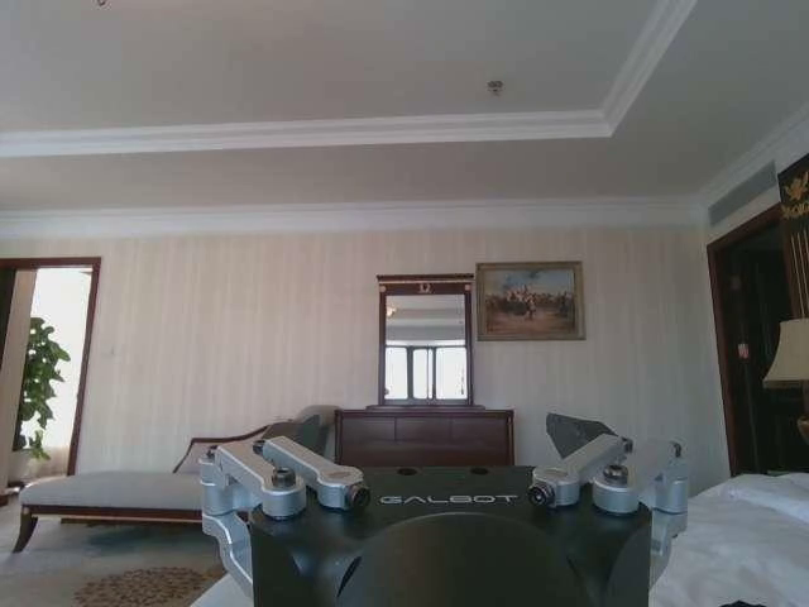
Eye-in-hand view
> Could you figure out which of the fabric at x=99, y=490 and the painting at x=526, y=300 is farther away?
the painting
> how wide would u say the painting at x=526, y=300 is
around 0.79 metres
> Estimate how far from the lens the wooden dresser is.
around 3.27 metres
